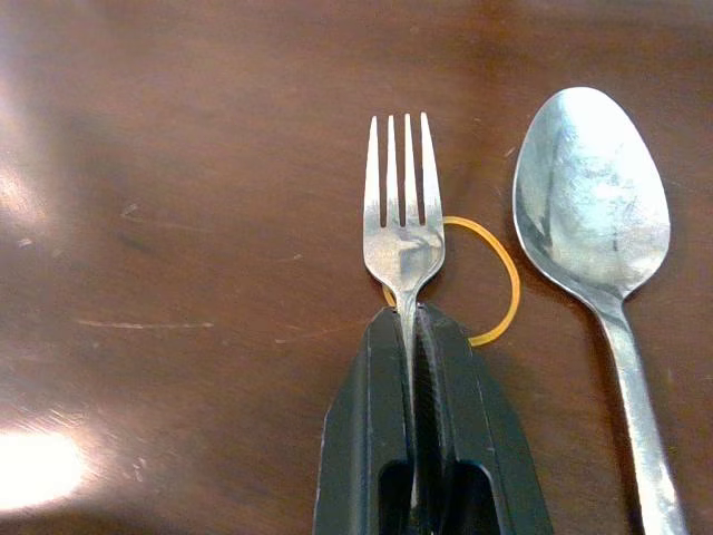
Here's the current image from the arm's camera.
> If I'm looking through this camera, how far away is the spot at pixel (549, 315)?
11.3 cm.
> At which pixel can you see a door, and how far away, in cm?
Door not visible.
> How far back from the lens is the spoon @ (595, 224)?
11.9 cm.
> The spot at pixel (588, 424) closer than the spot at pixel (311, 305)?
Yes.
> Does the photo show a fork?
Yes.
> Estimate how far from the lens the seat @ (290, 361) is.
Not visible.
